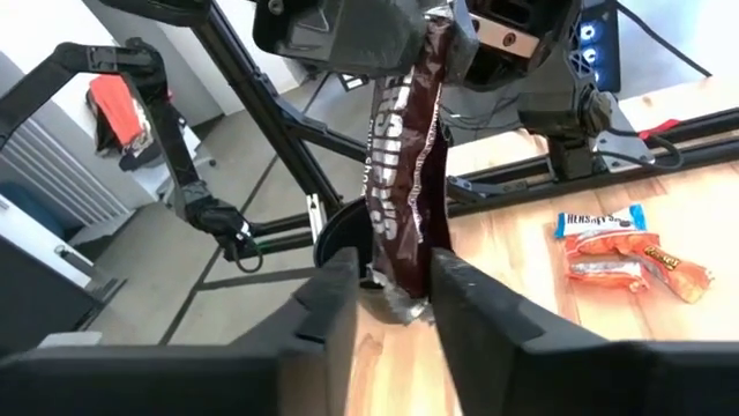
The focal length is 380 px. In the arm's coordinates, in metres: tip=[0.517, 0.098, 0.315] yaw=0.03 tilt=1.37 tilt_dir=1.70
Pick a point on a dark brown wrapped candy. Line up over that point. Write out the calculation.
Dark brown wrapped candy: at (403, 173)
Spot straight below the gripper: (402, 269)
Error right in the picture ~ 0.011 m
Error up in the picture ~ 0.010 m
Picture right, in the arm's axes = (cos(yaw), sin(yaw)) = (cos(0.03), sin(0.03)) = (1.000, 0.030)
Picture up, in the arm's axes = (-sin(yaw), cos(yaw)) = (-0.030, 1.000)
Move = error right * picture right + error up * picture up = 0.011 * (1.000, 0.030) + 0.010 * (-0.030, 1.000) = (0.011, 0.010) m
New position = tip + move = (0.517, 0.098) + (0.011, 0.010) = (0.528, 0.108) m
Length of the move = sqrt(0.011**2 + 0.010**2) = 0.015 m
Lined up to begin with (within 0.02 m)? 0.015 < 0.02, so yes
